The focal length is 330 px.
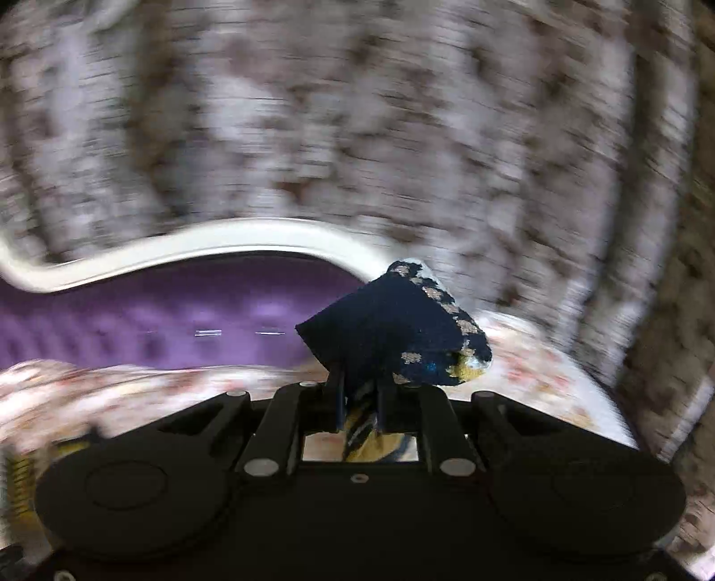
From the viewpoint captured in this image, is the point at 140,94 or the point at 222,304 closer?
the point at 140,94

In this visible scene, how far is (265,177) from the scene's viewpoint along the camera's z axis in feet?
1.288

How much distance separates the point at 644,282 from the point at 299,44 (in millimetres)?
527

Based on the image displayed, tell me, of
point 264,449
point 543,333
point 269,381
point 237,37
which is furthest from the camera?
point 543,333

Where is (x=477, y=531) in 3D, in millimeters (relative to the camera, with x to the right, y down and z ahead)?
(18, 37, 40)

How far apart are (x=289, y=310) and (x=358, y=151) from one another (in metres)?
0.224

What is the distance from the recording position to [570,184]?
35.0 cm

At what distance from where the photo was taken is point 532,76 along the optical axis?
305 mm

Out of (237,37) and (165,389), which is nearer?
(237,37)

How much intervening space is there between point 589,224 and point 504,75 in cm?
21.6

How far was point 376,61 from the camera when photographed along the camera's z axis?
0.999ft

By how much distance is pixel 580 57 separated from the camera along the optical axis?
0.246 meters

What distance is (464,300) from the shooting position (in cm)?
50.9

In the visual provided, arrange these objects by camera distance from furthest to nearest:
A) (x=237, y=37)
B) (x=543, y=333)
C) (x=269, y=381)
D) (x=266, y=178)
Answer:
(x=543, y=333)
(x=269, y=381)
(x=266, y=178)
(x=237, y=37)

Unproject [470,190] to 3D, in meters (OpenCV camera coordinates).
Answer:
(0.133, -0.126, 0.380)

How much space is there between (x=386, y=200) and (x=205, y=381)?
0.354 metres

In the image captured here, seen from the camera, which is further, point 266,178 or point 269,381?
point 269,381

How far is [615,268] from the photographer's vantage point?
1.202 feet

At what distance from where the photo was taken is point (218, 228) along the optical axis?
414mm

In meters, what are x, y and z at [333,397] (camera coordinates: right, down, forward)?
(-0.008, 0.031, 0.097)

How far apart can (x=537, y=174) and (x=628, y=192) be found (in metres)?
0.131

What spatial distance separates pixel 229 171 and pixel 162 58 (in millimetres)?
176

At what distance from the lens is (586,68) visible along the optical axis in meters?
0.249
